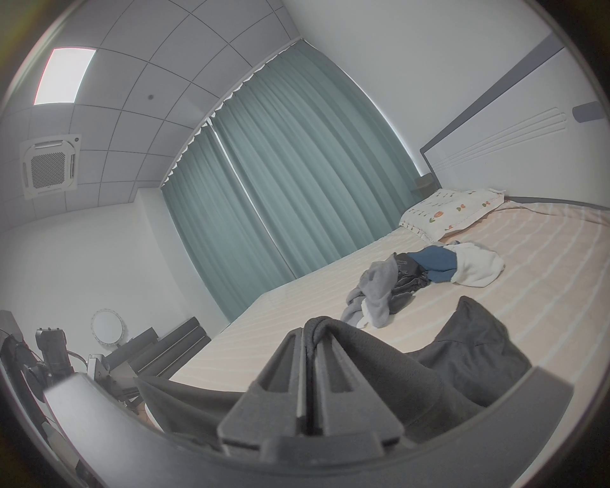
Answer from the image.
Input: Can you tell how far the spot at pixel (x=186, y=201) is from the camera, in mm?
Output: Approximately 2241 mm.
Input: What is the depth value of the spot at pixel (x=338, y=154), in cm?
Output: Approximately 148.7 cm.
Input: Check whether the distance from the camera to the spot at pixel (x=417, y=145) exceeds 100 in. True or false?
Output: False.
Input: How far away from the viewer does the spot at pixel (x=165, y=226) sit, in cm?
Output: Approximately 228.1 cm.
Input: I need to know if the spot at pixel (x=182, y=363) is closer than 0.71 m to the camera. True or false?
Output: False.
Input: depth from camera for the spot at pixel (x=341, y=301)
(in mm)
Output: Approximately 691 mm.
